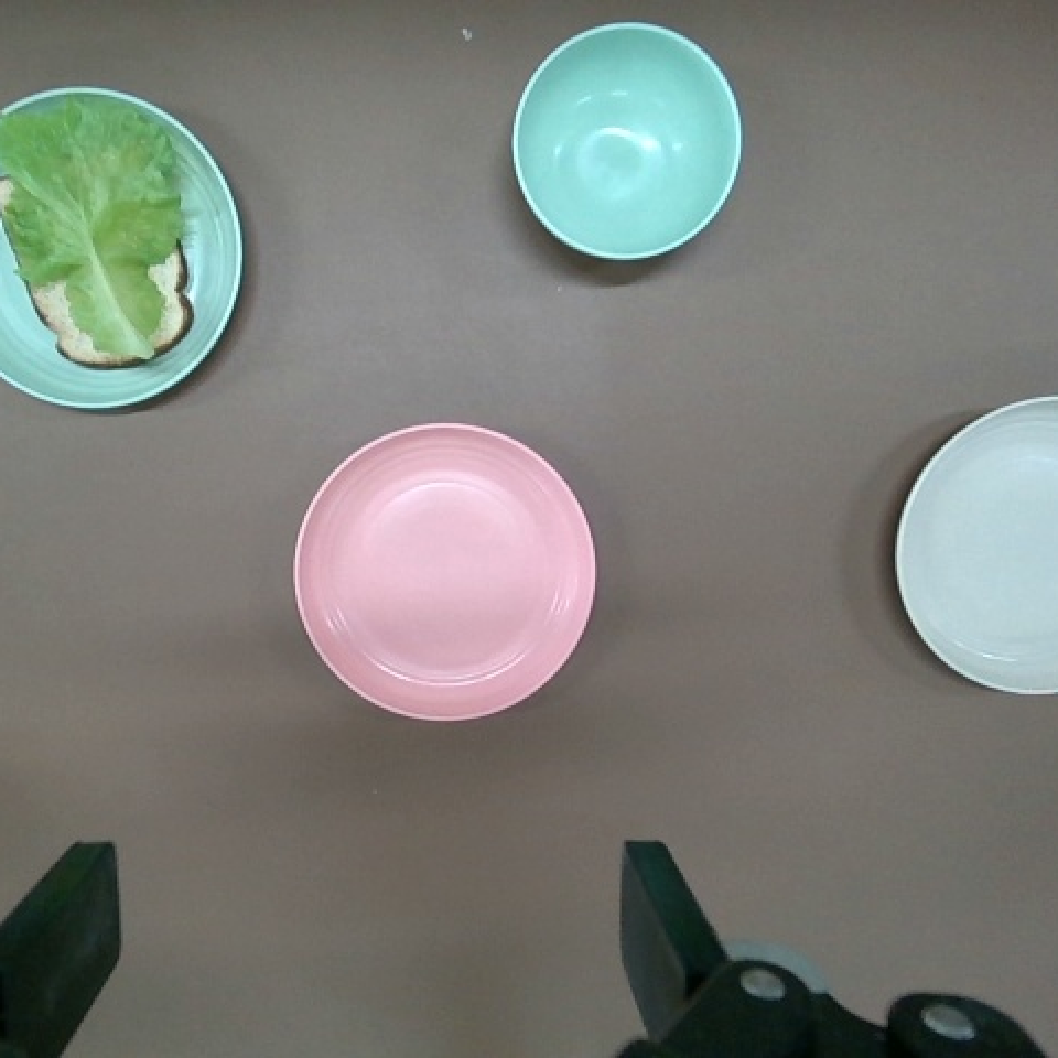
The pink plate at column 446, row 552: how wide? roughly 19.6 centimeters
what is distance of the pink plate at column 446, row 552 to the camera roughly 58.2 centimeters
